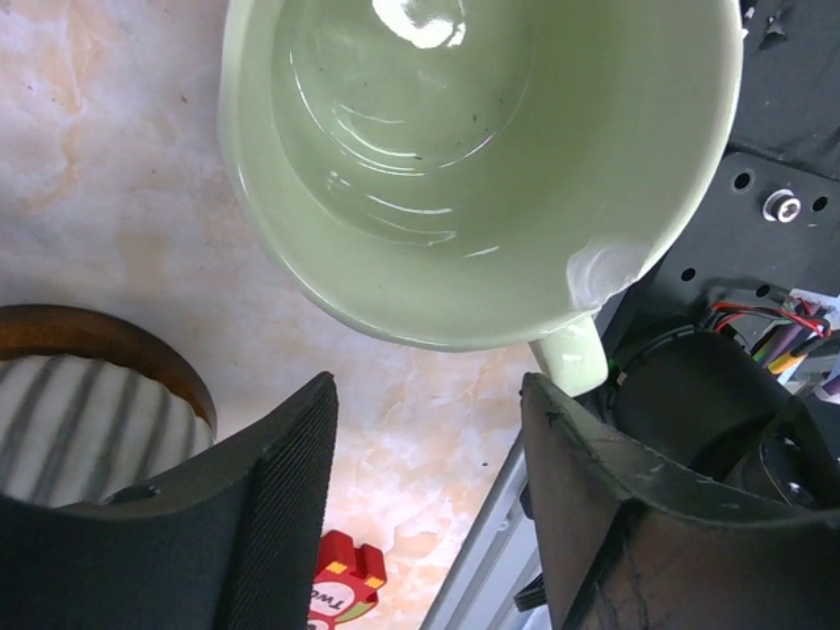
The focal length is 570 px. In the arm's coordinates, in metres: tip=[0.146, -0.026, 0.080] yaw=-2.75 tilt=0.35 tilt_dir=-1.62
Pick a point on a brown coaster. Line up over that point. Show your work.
Brown coaster: at (47, 335)
Spot straight below the gripper: (400, 265)
Gap right in the image ≈ -0.118 m
Gap up in the image ≈ -0.008 m
Image right, in the arm's axes = (cos(yaw), sin(yaw)) = (cos(-2.75), sin(-2.75)) = (-0.924, -0.382)
Image up, in the arm's axes = (-sin(yaw), cos(yaw)) = (0.382, -0.924)
Move = gap right × image right + gap up × image up = -0.118 × (-0.924, -0.382) + (-0.008) × (0.382, -0.924) = (0.106, 0.052) m
New position = tip + move = (0.146, -0.026) + (0.106, 0.052) = (0.252, 0.026) m
Distance to move = √(0.106² + 0.052²) = 0.118 m
Lined up before the move (within 0.02 m)? 0.118 ≥ 0.02, so no
